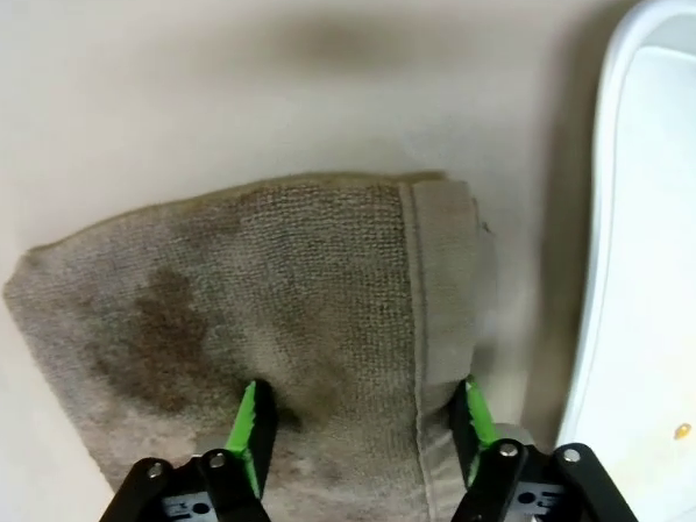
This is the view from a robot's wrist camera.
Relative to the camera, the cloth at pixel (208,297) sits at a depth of 13.0 centimeters.
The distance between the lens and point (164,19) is 10.6 centimeters.
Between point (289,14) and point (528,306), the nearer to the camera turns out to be point (289,14).
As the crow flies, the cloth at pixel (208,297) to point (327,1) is 9.7 centimeters.
